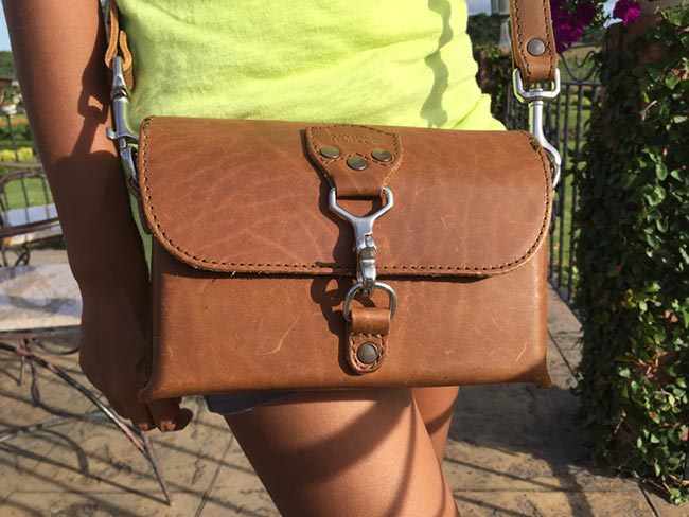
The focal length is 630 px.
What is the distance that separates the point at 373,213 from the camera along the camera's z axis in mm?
838

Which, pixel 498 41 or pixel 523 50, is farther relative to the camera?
pixel 498 41

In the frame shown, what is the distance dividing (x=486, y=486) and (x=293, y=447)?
207cm

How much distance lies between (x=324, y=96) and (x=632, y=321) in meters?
1.92

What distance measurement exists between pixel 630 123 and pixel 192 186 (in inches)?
78.4

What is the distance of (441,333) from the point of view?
860mm

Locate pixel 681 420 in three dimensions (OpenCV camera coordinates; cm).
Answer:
(130, 62, 243)

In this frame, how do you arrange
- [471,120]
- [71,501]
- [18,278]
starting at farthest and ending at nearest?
[18,278] > [71,501] > [471,120]

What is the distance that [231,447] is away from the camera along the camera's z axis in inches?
118

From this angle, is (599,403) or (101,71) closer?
(101,71)

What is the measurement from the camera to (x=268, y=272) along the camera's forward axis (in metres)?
0.82

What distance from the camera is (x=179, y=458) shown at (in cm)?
294

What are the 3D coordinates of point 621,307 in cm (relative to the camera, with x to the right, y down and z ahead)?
(108, 19, 246)

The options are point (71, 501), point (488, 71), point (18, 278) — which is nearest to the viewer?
point (71, 501)

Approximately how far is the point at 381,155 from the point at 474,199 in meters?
0.15

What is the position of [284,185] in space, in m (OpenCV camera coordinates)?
(-0.08, -0.10, 0.83)

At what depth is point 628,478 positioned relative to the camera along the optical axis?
266 centimetres

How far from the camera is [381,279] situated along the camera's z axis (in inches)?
33.6

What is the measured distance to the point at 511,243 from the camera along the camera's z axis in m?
0.89

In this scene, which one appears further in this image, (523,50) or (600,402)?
(600,402)

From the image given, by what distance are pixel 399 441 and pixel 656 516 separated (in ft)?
6.68

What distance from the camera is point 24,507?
2.64 m

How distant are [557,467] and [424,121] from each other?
2235 mm
